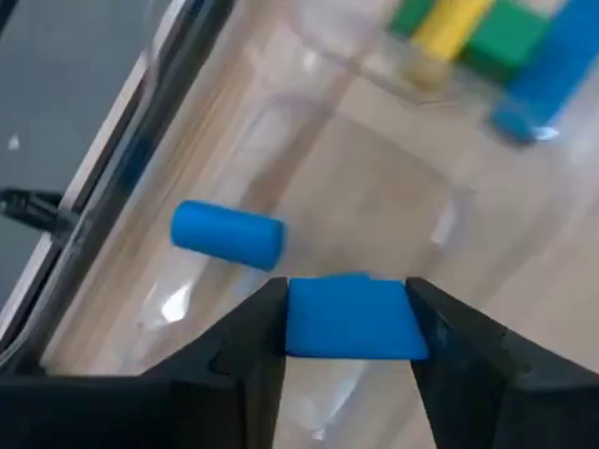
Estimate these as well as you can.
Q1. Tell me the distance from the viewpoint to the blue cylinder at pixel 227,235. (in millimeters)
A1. Somewhere near 236 millimeters.

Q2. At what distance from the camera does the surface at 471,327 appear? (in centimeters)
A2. 7.5 centimeters, roughly.

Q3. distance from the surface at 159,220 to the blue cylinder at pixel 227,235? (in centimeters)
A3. About 6.7 centimeters.

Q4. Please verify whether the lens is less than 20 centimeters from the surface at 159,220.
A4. no

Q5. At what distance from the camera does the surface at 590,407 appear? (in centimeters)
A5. I'd say 4.3 centimeters.

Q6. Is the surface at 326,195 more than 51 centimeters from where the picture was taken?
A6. no

